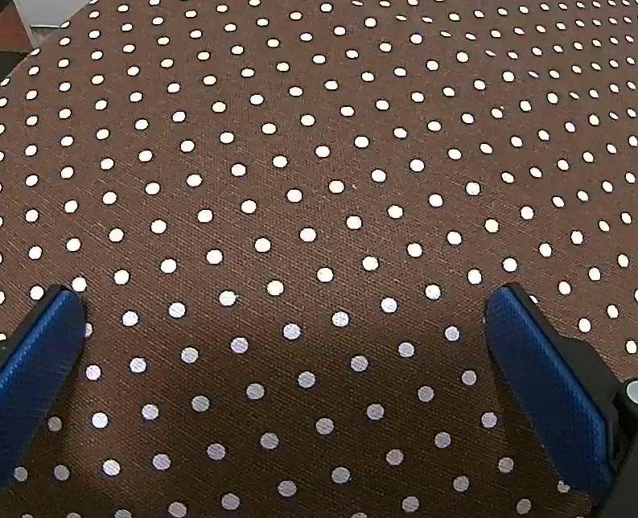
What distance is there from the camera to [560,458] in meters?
0.078

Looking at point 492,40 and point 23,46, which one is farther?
point 23,46

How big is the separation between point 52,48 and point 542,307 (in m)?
0.175

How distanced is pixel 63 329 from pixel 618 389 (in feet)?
0.359

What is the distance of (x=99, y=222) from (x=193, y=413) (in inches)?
2.16

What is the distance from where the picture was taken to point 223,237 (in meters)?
0.121

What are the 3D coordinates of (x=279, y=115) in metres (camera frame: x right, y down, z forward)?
(-0.011, -0.041, 0.138)

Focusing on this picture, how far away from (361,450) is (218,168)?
0.080 m

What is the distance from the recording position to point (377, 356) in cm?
11.2

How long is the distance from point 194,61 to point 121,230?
0.062 metres

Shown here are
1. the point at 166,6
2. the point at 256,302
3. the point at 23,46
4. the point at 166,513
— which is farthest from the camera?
the point at 23,46

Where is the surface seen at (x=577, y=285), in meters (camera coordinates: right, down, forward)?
(0.069, 0.010, 0.122)

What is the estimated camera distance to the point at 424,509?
0.322ft

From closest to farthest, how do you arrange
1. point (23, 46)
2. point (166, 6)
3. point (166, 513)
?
point (166, 513) < point (166, 6) < point (23, 46)

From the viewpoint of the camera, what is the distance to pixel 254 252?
0.121m

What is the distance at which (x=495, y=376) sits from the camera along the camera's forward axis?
0.111 meters

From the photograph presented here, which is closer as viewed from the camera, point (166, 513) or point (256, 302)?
point (166, 513)

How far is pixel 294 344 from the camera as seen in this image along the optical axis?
0.112 metres

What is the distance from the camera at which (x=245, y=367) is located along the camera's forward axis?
0.358ft

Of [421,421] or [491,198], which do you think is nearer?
[421,421]

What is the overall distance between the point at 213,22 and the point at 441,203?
0.321 ft

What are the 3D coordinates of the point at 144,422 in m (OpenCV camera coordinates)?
(-0.037, 0.038, 0.102)

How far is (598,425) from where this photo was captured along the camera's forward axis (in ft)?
0.226
